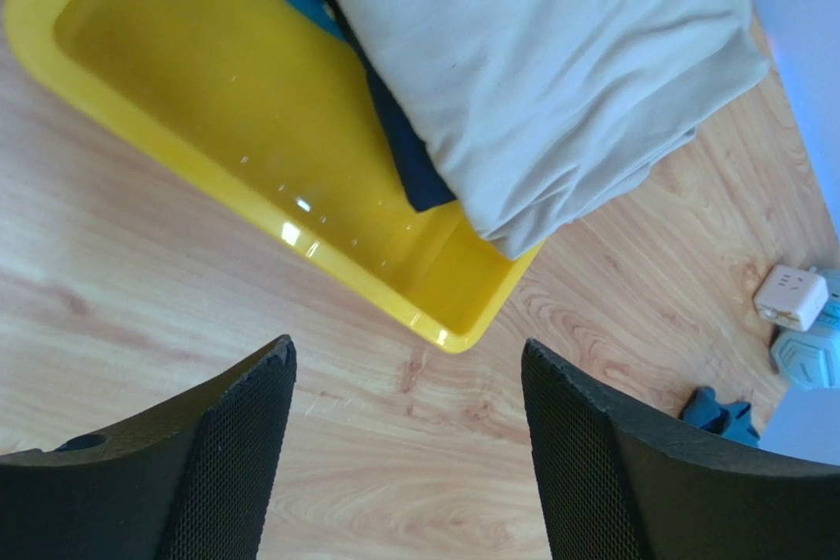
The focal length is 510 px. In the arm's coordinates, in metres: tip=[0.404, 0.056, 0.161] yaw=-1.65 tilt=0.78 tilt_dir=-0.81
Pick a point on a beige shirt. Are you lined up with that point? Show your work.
Beige shirt: at (560, 105)
Where the gripper would land, going straight down: (252, 243)
Error right in the picture ≈ 0.122 m
Error up in the picture ≈ 0.071 m
Picture right, in the arm's axes = (cos(yaw), sin(yaw)) = (cos(-1.65), sin(-1.65)) = (-0.079, -0.997)
Picture up, in the arm's axes = (-sin(yaw), cos(yaw)) = (0.997, -0.079)
Move = error right × picture right + error up × picture up = 0.122 × (-0.079, -0.997) + 0.071 × (0.997, -0.079) = (0.061, -0.127) m
New position = tip + move = (0.404, 0.056) + (0.061, -0.127) = (0.465, -0.071) m
Length of the move = √(0.061² + (-0.127)²) = 0.141 m
Lined up (within 0.02 m)? 0.141 ≥ 0.02, so no
